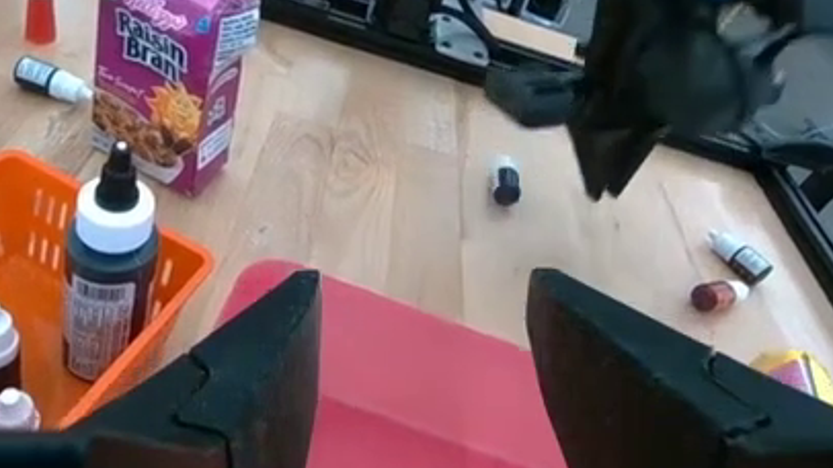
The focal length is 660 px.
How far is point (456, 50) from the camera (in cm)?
60.3
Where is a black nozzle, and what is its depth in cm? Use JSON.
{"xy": [115, 191], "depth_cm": 23.3}
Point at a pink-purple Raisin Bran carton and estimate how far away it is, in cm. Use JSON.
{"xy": [179, 15], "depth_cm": 32.3}
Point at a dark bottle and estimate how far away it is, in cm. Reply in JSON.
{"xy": [111, 232], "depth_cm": 23.5}
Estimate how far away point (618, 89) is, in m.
0.387
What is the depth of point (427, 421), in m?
0.319
